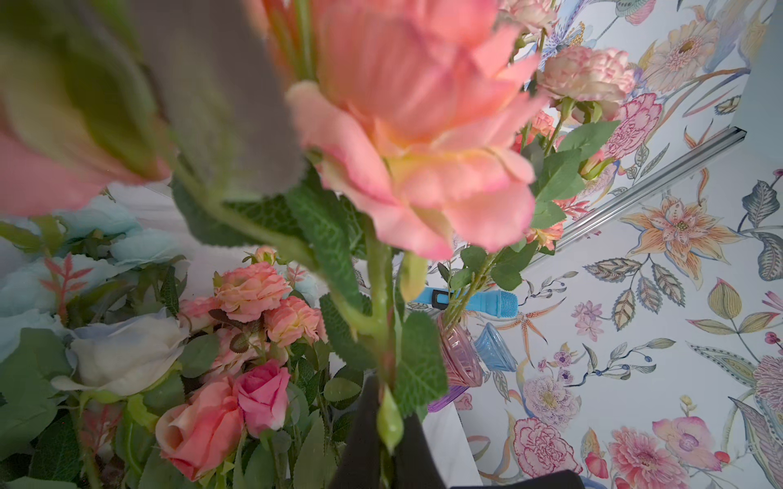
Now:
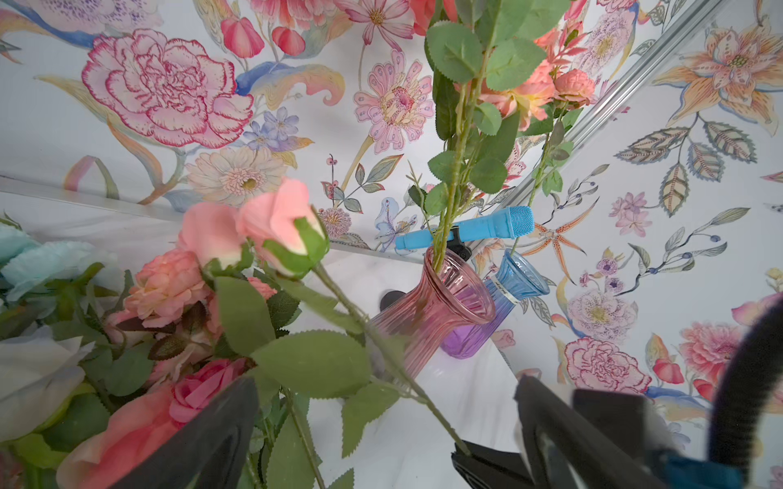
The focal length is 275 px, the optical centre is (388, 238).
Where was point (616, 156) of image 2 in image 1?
[585, 268]
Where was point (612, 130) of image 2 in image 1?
[585, 245]
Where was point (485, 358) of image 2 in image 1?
[445, 416]
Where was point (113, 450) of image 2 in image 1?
[198, 423]
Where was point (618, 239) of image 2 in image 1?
[575, 337]
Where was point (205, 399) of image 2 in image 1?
[267, 397]
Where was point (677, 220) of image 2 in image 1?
[622, 335]
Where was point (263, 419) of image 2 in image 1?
[292, 425]
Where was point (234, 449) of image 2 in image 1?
on the gripper
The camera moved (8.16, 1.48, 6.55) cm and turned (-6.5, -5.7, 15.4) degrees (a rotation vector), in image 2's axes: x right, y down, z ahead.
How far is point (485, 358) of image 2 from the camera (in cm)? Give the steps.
Same point in image 1: (445, 416)
Lens distortion: small, but non-square pixels can throw off triangulation
Estimated depth ≈ 63.7 cm
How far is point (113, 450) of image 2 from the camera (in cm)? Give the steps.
Same point in image 1: (198, 423)
Lens distortion: small, but non-square pixels can throw off triangulation
Estimated depth ≈ 16.4 cm
